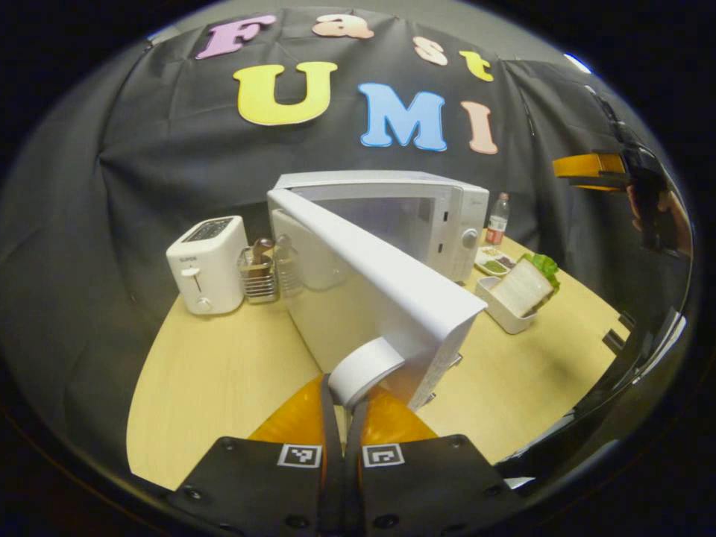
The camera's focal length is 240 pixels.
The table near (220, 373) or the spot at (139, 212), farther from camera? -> The spot at (139, 212) is further.
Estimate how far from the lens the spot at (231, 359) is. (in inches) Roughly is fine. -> Roughly 14 in from the viewpoint.
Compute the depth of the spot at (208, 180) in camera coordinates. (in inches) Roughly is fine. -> 23 in or so.
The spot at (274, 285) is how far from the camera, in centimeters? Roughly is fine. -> The camera is 50 cm from the spot at (274, 285).
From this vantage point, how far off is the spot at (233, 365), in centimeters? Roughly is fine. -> I'd estimate 33 cm.
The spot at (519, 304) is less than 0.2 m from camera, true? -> Nope
